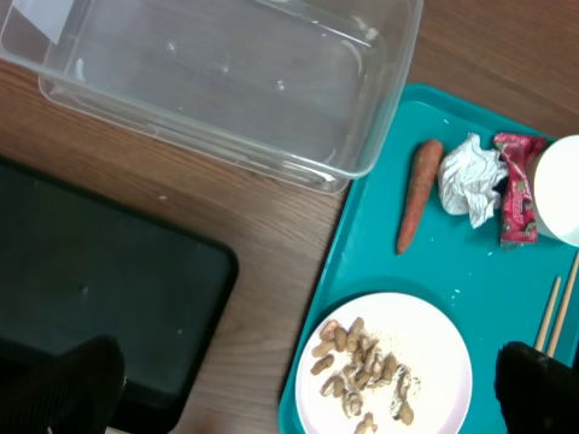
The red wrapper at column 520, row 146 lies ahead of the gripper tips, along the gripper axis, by 34.8 centimeters.
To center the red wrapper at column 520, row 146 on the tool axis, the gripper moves 22.9 centimeters to the right and 4.5 centimeters down.
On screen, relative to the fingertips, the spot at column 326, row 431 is lower.
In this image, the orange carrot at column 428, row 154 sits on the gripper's right.
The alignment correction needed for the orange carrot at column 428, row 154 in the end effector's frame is 12.3 centimeters to the right and 4.9 centimeters down.
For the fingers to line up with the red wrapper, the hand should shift 22.9 centimeters to the right.
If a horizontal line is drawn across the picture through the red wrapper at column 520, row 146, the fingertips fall below it.
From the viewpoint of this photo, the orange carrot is 41.0 centimeters away.
